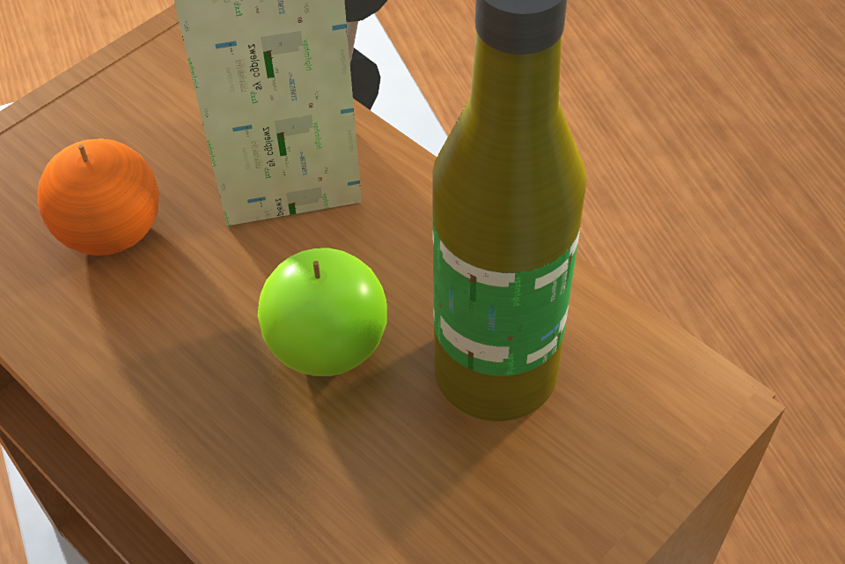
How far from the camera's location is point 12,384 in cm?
79.0

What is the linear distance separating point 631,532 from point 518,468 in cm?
5.8

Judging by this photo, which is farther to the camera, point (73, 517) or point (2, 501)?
point (2, 501)

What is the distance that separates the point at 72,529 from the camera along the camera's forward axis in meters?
0.938

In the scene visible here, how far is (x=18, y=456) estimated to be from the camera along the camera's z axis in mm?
843

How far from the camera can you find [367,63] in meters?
1.049

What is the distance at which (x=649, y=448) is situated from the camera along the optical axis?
1.752 feet

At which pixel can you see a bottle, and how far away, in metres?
(506, 218), 0.429 metres

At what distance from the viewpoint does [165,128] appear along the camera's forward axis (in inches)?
26.02

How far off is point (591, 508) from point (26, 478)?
1.681ft

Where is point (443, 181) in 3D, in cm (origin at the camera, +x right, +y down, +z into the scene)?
(0.8, -3.8, 44.0)

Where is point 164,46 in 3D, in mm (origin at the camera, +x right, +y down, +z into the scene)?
(-156, -143, 702)

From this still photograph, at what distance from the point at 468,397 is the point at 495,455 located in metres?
0.029

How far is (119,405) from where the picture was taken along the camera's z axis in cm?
55.2

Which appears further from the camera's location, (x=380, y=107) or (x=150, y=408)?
(x=380, y=107)

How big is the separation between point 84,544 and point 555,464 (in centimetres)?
53.5

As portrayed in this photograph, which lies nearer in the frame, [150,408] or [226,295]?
[150,408]

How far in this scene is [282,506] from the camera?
51.9 cm
